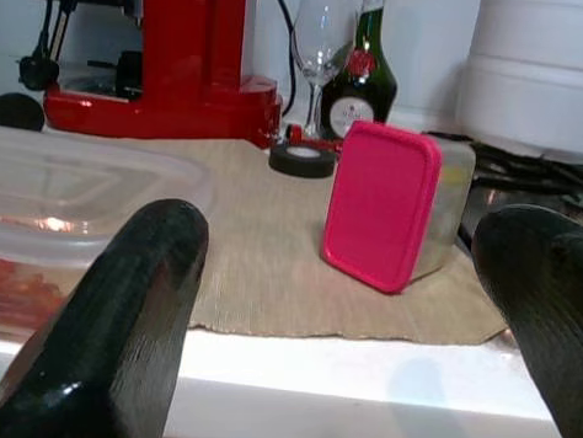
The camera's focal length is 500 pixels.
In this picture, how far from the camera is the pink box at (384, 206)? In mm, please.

I'd say 291 mm.

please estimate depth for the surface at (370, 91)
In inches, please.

Approximately 24.8 in.

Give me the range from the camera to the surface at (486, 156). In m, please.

Roughly 0.587 m from the viewpoint.

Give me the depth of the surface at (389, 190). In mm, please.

Approximately 288 mm.

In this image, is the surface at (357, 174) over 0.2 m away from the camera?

Yes.

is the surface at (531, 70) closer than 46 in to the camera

Yes.

